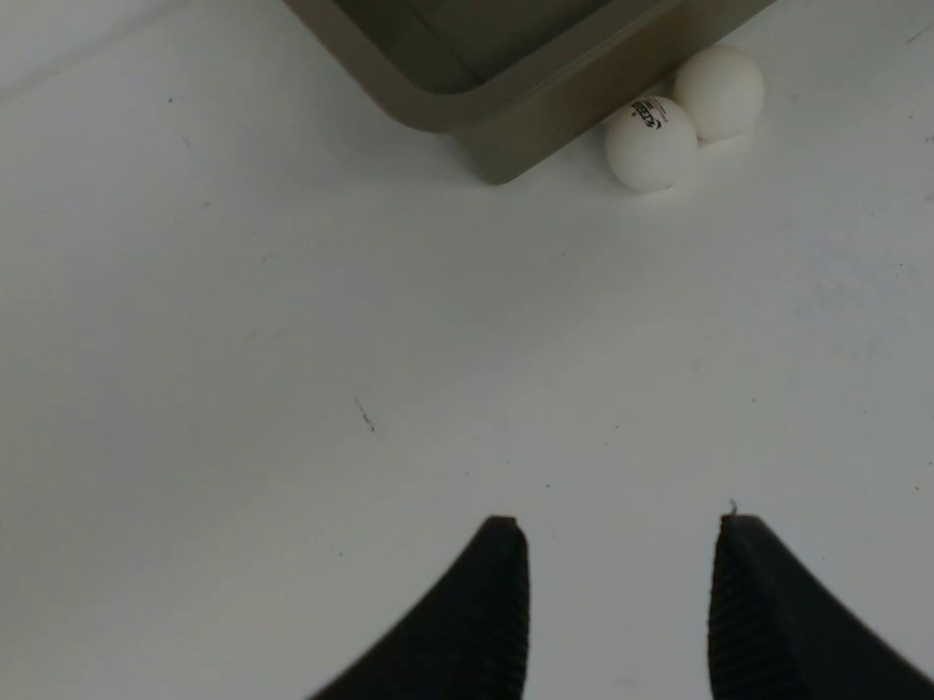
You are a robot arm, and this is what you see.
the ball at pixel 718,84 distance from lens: 38.1 cm
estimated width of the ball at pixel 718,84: 3.6 cm
